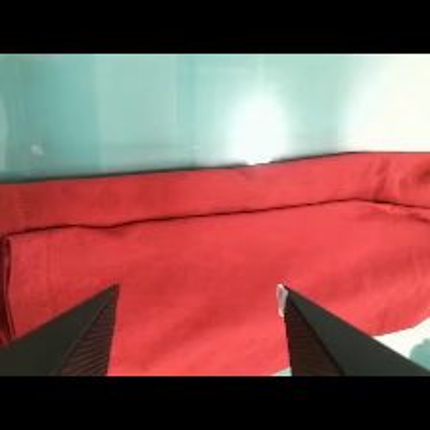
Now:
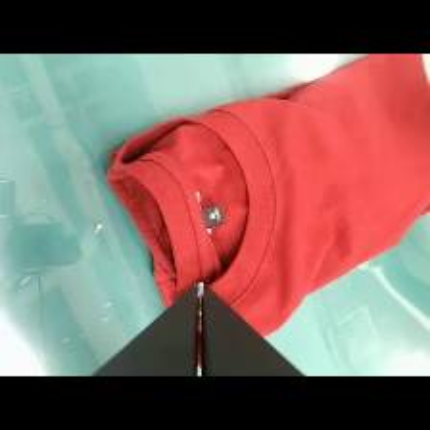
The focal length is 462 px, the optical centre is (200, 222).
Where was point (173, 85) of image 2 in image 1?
[182, 111]
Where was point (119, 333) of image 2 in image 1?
out of view
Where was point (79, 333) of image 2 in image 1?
out of view
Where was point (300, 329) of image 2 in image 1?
out of view
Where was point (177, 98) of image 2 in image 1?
[181, 130]
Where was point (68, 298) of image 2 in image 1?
out of view
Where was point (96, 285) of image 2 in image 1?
out of view
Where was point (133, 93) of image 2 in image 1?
[130, 102]
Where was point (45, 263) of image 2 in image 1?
out of view
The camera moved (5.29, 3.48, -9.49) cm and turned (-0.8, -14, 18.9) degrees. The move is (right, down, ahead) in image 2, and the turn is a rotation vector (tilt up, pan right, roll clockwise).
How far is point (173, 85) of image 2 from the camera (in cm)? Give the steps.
In image 1: (182, 111)
Lens distortion: small
Corrected for the turn = (182, 111) rotated by (0.8, 14, -18.9) degrees = (257, 96)
Shift in x = 257 - 173 = 84 px
Pixels from centre = 257 - 200 = 57 px
Depth = (focal length * move right - pixels from centre * move ahead) / shift = (462 * 5.29 - 57 * (-9.49)) / 84 = (2443.98 - (-540.93)) / 84 = 2984.91 / 84 = 35.5 cm
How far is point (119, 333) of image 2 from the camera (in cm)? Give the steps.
In image 1: out of view, so can't triangulate
Estimated depth ≈ 33.3 cm
